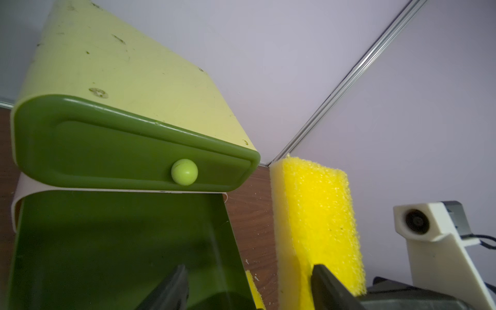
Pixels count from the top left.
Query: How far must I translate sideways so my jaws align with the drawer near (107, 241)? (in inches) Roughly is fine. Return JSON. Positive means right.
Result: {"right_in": -7}
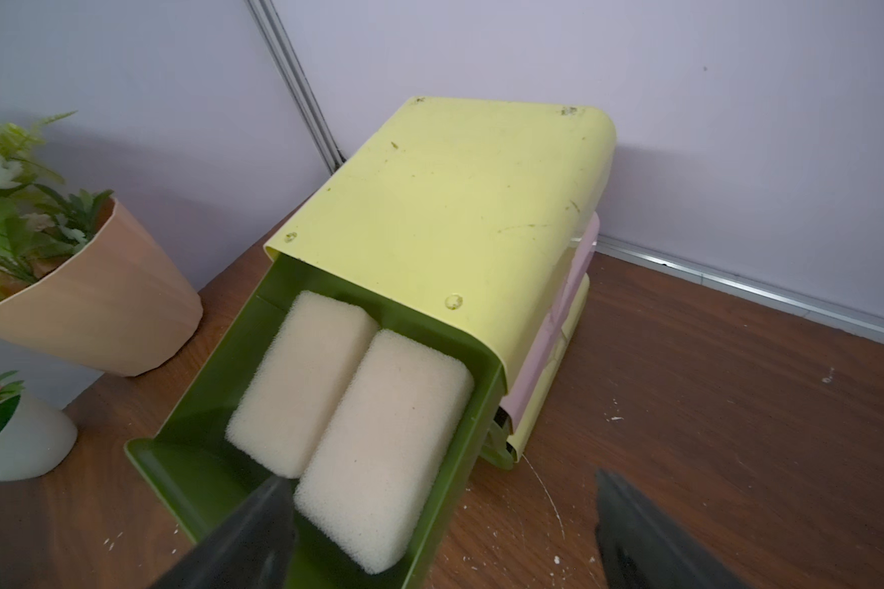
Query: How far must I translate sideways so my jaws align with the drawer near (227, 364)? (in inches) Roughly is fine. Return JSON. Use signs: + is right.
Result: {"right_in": -6}
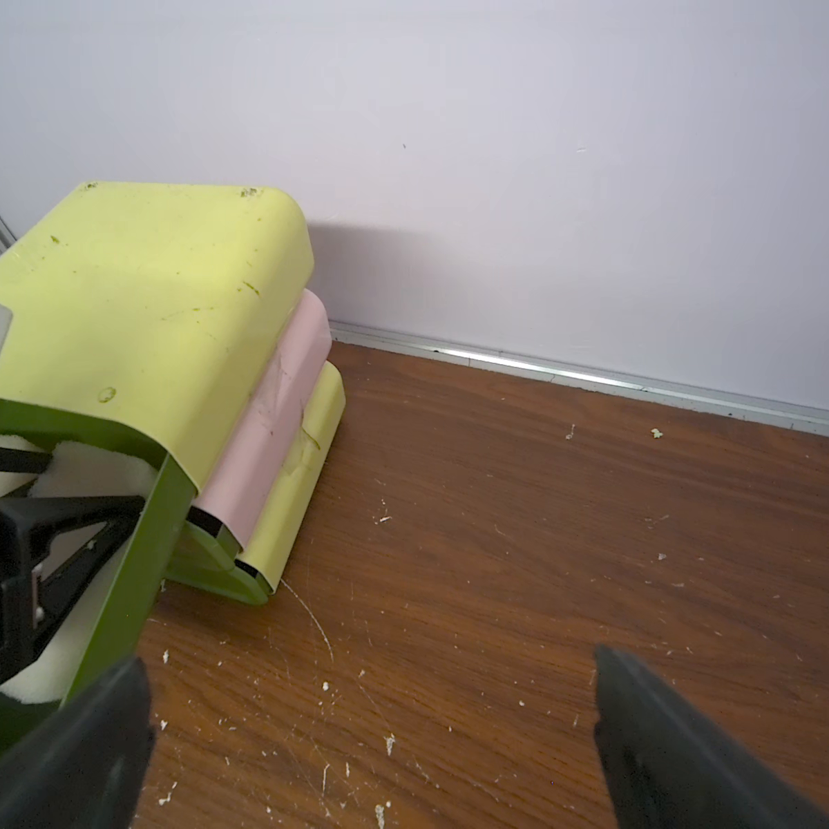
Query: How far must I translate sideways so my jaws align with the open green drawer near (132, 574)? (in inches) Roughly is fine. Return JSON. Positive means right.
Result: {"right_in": -4}
